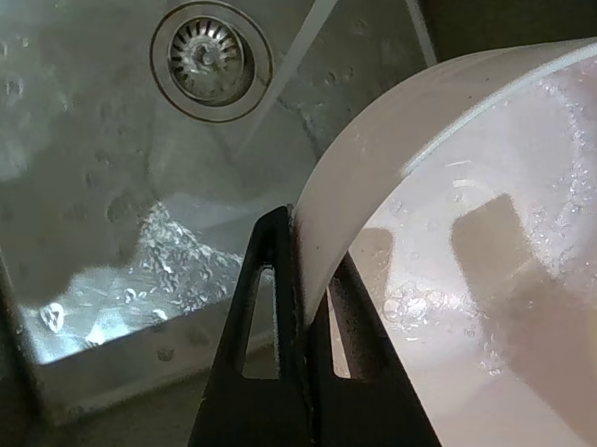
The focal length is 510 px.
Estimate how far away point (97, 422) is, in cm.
40.9
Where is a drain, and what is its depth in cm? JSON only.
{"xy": [211, 61], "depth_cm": 48.9}
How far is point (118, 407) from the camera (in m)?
0.42
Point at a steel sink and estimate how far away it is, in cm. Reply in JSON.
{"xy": [54, 196], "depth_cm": 44.2}
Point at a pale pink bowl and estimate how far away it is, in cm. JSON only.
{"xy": [522, 297], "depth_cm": 18.8}
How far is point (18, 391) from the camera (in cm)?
39.8
